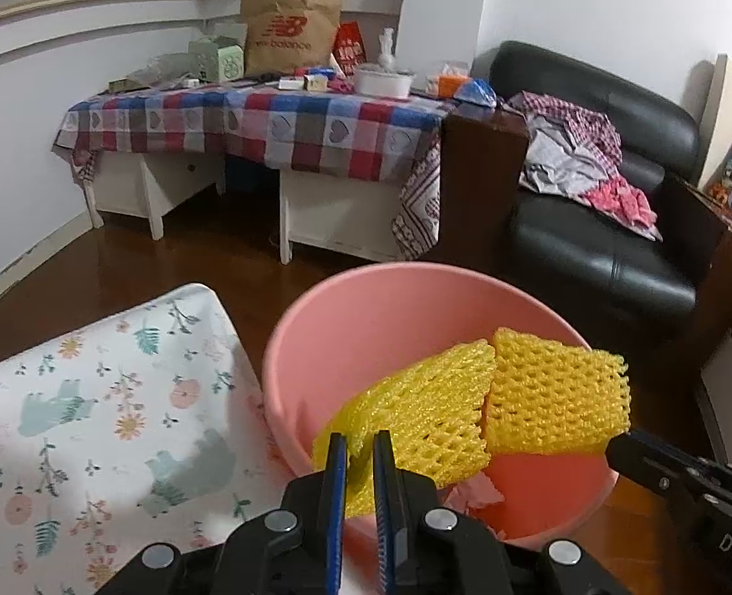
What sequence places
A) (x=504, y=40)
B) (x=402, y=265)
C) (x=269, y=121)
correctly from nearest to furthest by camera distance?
(x=402, y=265), (x=269, y=121), (x=504, y=40)

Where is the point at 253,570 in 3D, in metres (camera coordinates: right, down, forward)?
(-0.020, 0.048, 0.056)

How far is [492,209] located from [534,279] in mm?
185

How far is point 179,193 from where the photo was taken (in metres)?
1.345

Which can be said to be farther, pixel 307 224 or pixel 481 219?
pixel 307 224

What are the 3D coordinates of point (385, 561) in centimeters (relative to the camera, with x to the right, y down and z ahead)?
(0.4, 5.1, 6.5)

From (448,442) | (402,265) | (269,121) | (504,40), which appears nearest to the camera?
(448,442)

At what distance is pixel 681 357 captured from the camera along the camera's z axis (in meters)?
0.847

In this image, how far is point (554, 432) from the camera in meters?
0.161

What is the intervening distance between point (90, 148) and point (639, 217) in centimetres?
174.6

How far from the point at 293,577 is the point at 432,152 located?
0.872 m

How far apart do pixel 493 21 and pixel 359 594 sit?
5.298ft

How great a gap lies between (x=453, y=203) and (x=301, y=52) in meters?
0.765

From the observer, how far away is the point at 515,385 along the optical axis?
0.172 m

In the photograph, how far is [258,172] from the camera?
1.612 meters

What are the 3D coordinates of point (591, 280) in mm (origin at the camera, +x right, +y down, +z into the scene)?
(509, -51, 803)

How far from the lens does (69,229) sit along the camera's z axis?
123.2 centimetres

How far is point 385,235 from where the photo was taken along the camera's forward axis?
3.515 ft

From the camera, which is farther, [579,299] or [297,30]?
[297,30]

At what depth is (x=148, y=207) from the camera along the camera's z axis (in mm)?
1225

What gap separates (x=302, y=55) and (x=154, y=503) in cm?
132.4

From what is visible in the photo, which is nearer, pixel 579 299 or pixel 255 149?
pixel 579 299

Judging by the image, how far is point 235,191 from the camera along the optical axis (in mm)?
1633
